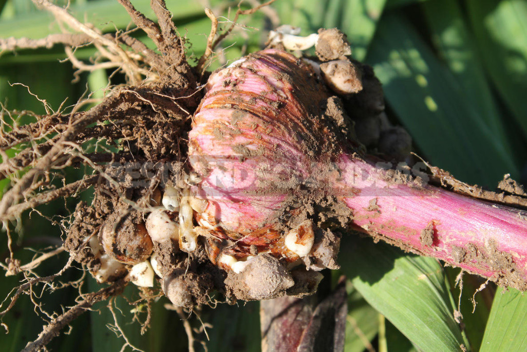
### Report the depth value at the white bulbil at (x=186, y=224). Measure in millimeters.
129

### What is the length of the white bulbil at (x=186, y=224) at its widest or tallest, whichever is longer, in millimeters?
16

